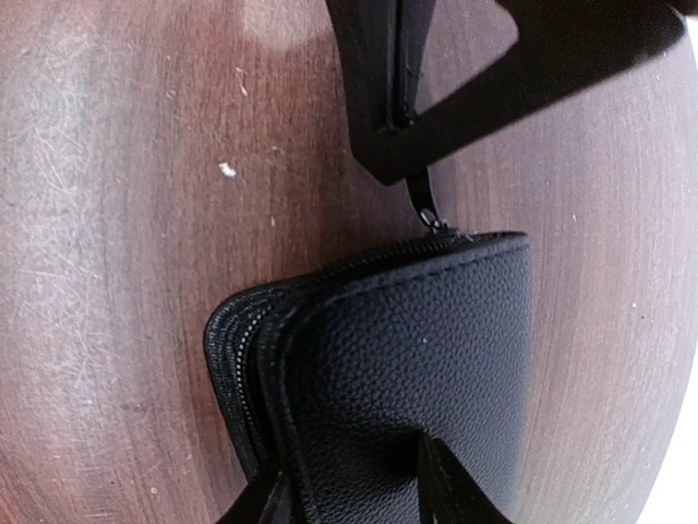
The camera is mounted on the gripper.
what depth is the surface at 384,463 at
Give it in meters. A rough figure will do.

0.08 m.

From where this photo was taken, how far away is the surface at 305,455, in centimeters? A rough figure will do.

7 cm.

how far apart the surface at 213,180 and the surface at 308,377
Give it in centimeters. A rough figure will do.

6 cm.

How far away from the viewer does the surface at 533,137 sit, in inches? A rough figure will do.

6 in.

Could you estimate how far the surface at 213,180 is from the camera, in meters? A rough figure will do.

0.10 m.

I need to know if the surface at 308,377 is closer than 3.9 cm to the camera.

No.

